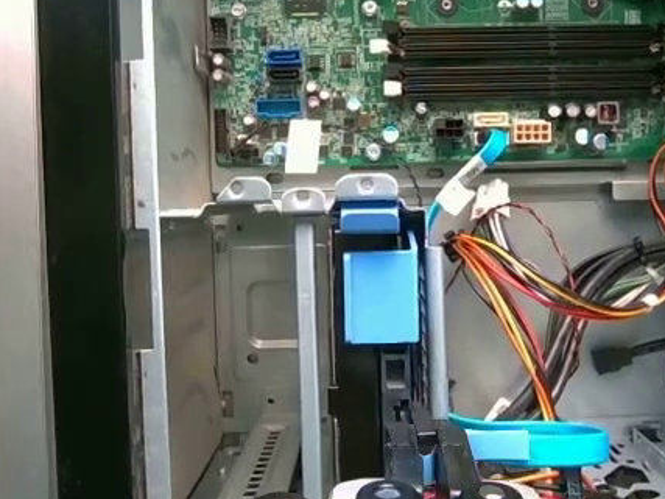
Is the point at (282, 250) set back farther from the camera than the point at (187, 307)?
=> Yes
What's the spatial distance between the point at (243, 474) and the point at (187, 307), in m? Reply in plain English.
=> roughly 0.075 m
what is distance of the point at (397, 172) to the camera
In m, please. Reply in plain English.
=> Somewhere near 0.315 m.
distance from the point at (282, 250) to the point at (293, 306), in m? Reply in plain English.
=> Close to 0.030 m.
